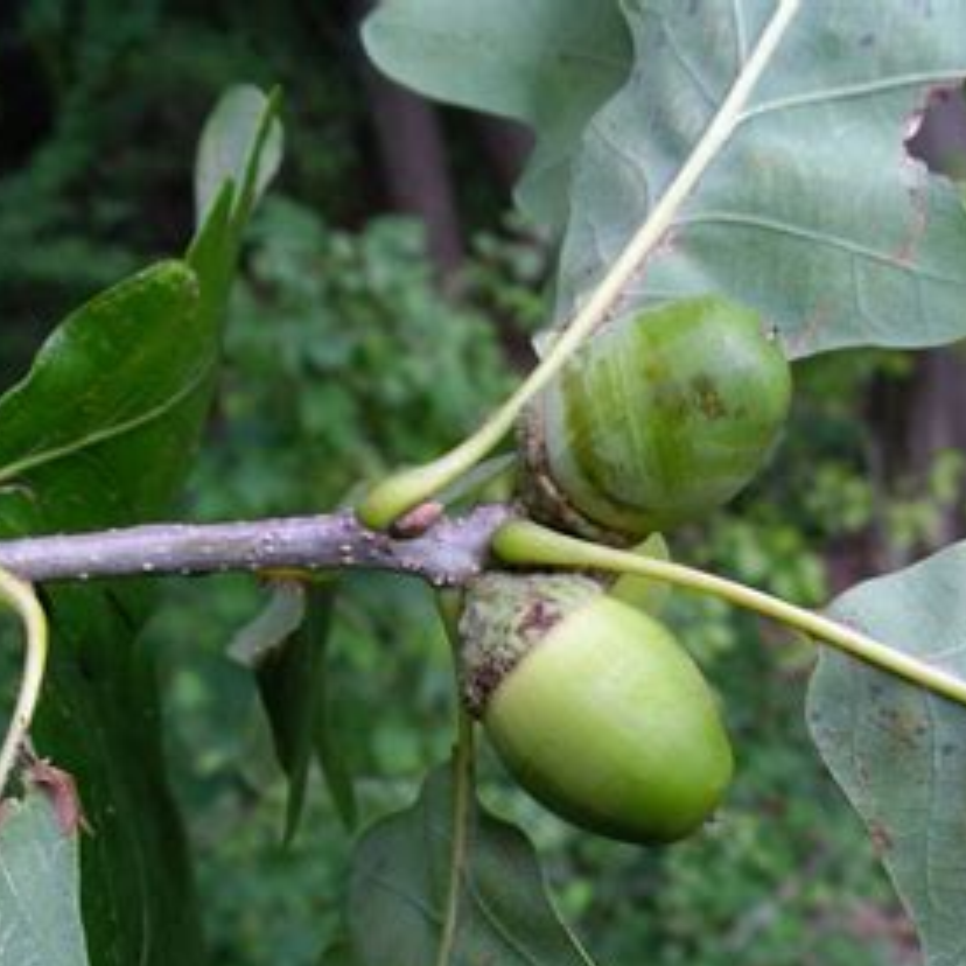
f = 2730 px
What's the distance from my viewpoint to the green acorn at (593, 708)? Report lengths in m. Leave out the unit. 0.202
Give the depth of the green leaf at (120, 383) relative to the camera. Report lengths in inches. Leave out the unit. 8.6
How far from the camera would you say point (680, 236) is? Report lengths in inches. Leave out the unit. 9.0
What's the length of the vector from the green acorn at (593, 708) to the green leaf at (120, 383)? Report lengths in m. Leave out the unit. 0.049
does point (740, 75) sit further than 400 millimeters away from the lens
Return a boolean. False
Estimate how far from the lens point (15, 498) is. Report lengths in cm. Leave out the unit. 22.1
